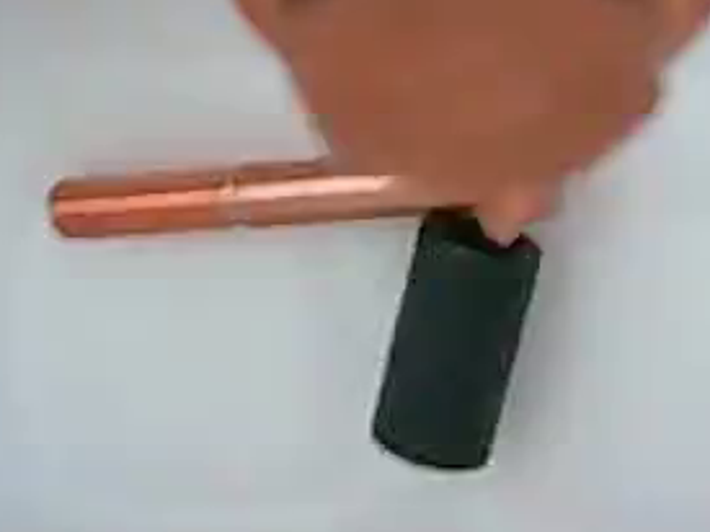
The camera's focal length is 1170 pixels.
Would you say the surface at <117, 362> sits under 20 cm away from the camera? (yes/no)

No.

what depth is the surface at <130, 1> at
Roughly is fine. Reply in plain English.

Roughly 35 cm.

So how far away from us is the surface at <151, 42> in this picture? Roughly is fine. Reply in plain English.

Its depth is about 35 cm.

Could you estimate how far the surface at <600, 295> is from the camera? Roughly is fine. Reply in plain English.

Approximately 36 cm.

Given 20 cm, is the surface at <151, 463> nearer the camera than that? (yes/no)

No.

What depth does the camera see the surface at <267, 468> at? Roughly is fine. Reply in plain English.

Maybe 34 cm.

